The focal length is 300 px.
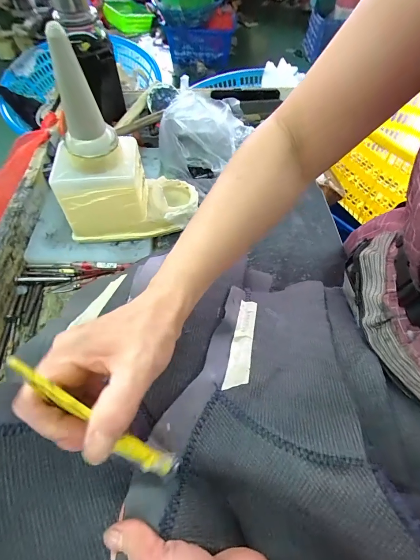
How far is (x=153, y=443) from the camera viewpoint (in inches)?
9.24

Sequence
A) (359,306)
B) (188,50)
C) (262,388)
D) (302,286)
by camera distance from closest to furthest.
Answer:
(262,388)
(359,306)
(302,286)
(188,50)

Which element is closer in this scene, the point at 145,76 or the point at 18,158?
the point at 18,158

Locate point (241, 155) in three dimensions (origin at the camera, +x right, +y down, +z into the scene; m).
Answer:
(0.029, -0.112, 0.269)

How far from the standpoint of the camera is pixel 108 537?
198 millimetres

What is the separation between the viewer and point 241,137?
23.77 inches

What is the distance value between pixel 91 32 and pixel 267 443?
0.74m

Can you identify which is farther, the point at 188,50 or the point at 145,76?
the point at 188,50

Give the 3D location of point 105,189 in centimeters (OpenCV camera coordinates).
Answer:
(-14.7, -12.8, 42.4)

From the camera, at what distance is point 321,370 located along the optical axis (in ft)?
0.90

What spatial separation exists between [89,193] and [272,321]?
1.009 feet

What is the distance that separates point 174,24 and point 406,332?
2.82m

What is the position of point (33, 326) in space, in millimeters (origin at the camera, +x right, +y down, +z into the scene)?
(-268, 71, 456)

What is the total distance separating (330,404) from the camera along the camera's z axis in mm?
231

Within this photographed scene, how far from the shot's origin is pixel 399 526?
161 mm

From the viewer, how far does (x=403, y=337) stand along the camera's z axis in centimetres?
29.0

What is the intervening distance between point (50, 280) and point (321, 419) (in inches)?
17.52

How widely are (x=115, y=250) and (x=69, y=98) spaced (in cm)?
22.1

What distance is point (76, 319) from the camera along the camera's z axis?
31.2cm

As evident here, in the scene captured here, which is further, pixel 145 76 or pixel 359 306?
pixel 145 76

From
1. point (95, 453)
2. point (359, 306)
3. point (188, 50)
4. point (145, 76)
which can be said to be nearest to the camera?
point (95, 453)

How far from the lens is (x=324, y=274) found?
0.48 metres

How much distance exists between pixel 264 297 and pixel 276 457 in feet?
0.67
